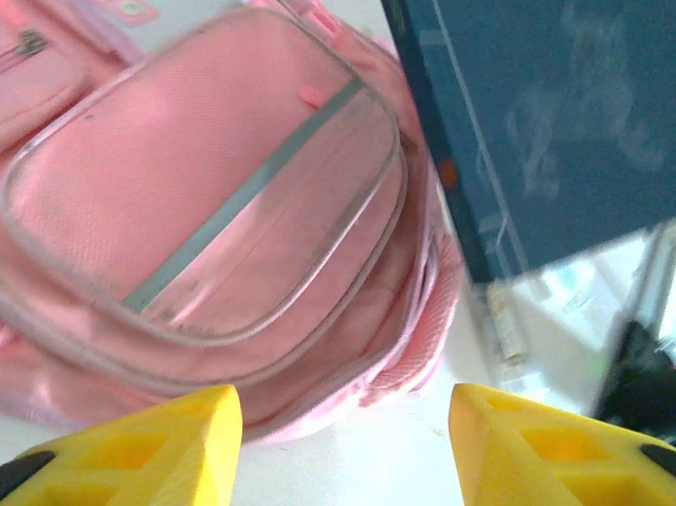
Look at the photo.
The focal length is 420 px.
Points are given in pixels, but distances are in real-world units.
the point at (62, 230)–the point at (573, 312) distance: 446mm
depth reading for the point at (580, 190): 113mm
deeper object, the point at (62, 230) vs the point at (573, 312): the point at (573, 312)
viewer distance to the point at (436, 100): 108mm
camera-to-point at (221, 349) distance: 204mm
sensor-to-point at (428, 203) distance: 291mm
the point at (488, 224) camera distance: 106mm
